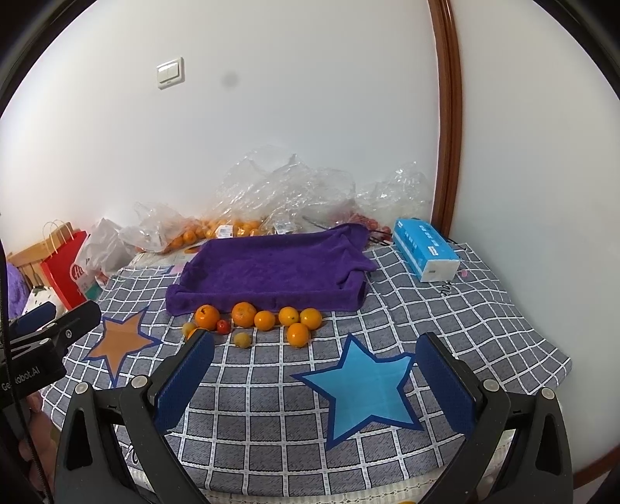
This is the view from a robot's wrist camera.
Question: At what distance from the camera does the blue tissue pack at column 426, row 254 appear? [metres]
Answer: The blue tissue pack at column 426, row 254 sits about 0.408 meters away.

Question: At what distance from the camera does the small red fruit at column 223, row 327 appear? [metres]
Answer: The small red fruit at column 223, row 327 sits about 0.350 meters away.

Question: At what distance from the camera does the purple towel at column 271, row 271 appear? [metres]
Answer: The purple towel at column 271, row 271 sits about 0.485 meters away.

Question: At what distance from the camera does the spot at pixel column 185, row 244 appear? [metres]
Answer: The spot at pixel column 185, row 244 sits about 0.608 meters away.

